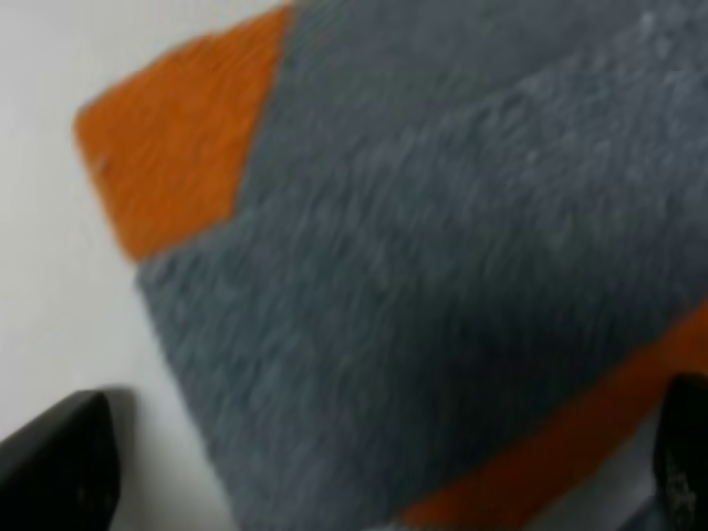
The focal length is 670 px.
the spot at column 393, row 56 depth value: 118 millimetres
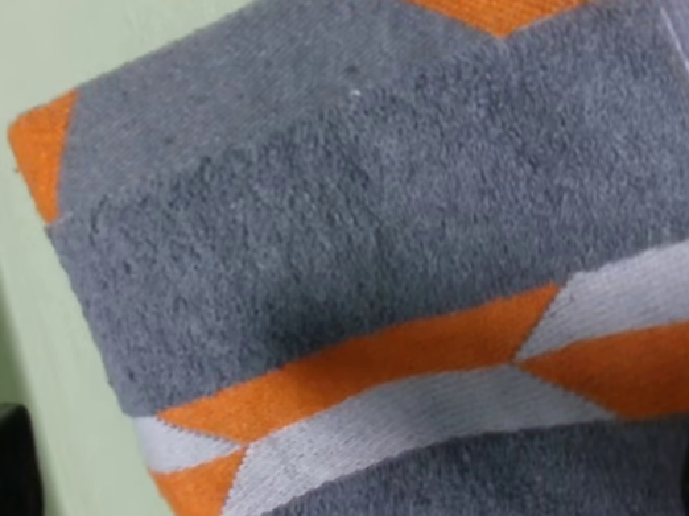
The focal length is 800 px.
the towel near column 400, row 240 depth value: 164 millimetres
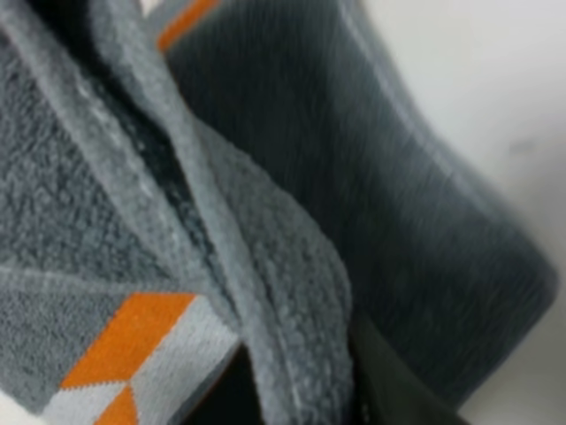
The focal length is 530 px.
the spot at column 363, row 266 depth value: 198 millimetres
